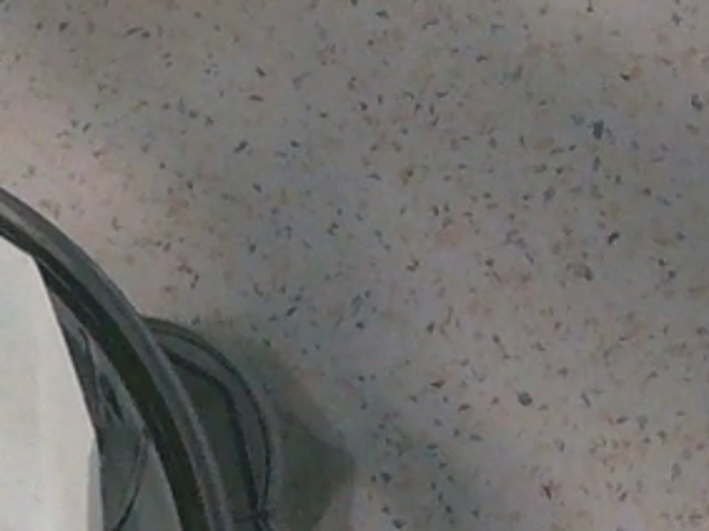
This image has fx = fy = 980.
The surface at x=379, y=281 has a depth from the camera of 26.7 cm.
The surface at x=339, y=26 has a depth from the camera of 28.2 cm.
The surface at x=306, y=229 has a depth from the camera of 27.2 cm.
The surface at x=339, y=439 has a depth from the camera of 26.0 cm.
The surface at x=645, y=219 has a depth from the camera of 26.3 cm.
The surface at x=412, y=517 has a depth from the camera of 25.4 cm.
